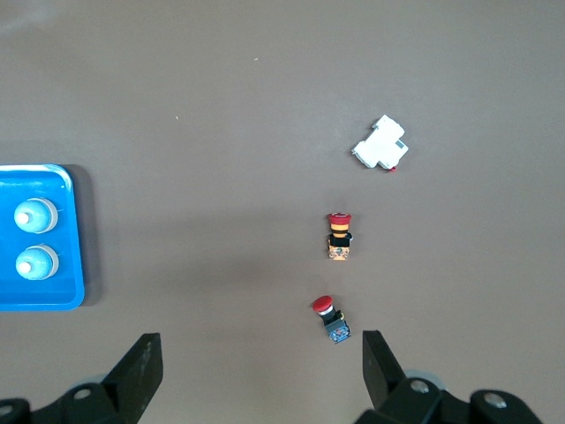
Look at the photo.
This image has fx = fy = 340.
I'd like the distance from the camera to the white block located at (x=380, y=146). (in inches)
Maybe 21.4 inches.
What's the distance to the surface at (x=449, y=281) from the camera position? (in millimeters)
Close to 602 millimeters.
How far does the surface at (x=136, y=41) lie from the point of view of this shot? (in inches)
I'd say 22.6 inches.
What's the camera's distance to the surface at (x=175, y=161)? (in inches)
The camera is 23.6 inches from the surface at (x=175, y=161).
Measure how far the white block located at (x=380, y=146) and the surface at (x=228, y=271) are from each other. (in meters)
Roughly 0.340 meters in a straight line.
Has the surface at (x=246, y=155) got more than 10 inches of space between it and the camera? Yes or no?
yes
